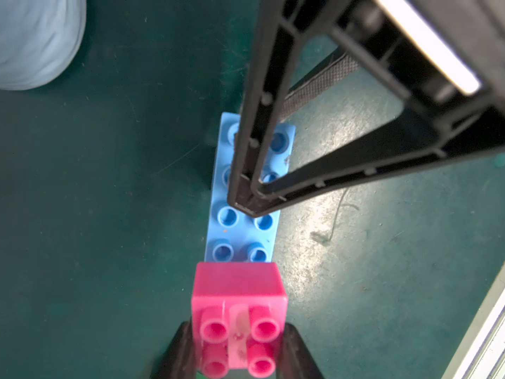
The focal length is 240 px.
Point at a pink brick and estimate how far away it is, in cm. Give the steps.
Pixel: (238, 300)
Edge pixels: (192, 320), (285, 320)
Apparent size = 285 - 192 = 93 px
Real size ≈ 3.1 cm
Distance from the camera = focal length · real size / apparent size = 240 · 3.1 / 93 = 8.0 cm
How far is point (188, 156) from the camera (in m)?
0.17
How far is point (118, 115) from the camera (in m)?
0.16
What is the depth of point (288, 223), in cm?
18.9
